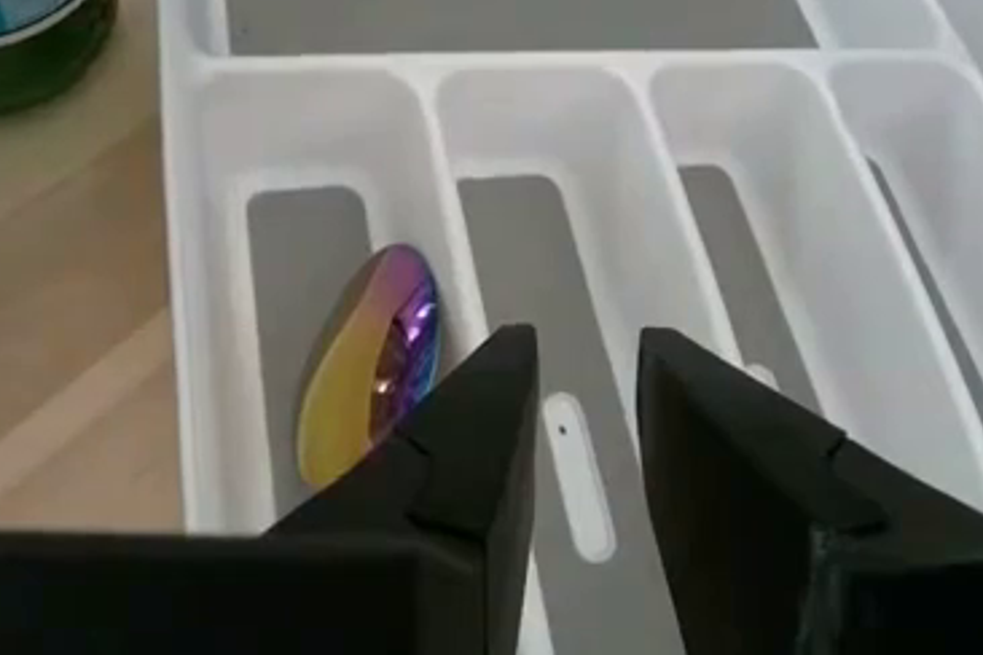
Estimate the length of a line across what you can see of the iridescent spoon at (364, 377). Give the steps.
Physical span ≈ 5.5 cm
Opposite edges: (307, 480), (427, 268)
Apparent span = √((427 − 307)² + (480 − 268)²) = 244 px
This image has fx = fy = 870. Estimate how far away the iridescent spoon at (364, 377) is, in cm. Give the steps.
Distance from the camera = focal length × physical span ÷ apparent span = 870 × 5.5 ÷ 244 = 19.6 cm
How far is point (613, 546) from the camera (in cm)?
21.0
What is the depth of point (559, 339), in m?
0.236
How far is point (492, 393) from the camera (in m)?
0.083
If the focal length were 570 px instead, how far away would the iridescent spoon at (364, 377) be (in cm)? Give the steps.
Distance from the camera = focal length × physical span ÷ apparent span = 570 × 5.5 ÷ 244 = 12.8 cm
